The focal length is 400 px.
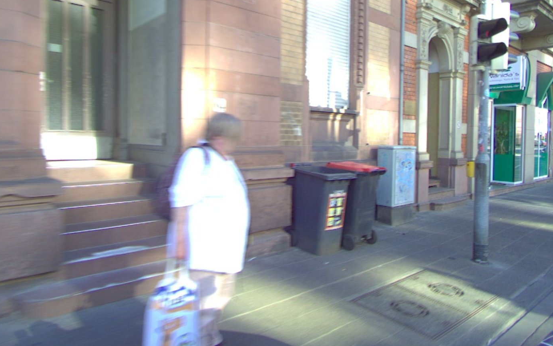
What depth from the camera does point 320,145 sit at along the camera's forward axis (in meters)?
6.14

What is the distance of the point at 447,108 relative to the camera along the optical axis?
9.34 meters

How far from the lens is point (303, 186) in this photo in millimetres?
5156

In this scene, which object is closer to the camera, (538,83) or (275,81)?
(275,81)

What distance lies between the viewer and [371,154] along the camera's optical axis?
23.1 ft

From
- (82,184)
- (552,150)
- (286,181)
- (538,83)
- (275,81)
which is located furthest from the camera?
(552,150)

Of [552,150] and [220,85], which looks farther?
[552,150]

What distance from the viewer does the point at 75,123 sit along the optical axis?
5199 millimetres

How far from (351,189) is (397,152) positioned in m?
1.89

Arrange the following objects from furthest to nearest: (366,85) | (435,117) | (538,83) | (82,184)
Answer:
(538,83) > (435,117) > (366,85) > (82,184)

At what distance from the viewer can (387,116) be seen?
7.34 meters

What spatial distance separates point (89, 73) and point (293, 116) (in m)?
2.92

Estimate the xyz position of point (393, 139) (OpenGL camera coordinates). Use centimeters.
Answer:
(212, 61, -752)

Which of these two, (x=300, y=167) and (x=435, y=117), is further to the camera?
(x=435, y=117)

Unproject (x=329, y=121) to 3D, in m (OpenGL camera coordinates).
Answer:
(0.84, 0.79, -6.44)

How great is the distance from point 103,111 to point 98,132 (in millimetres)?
296

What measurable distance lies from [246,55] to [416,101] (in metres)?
4.66

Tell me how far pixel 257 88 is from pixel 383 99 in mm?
3264

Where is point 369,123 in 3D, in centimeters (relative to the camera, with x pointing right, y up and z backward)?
(158, 83, -695)

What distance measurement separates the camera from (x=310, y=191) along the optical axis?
16.7 feet

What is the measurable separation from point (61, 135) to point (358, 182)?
3.99 metres

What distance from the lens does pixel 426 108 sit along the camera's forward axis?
820cm

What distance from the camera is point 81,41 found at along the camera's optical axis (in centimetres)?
514
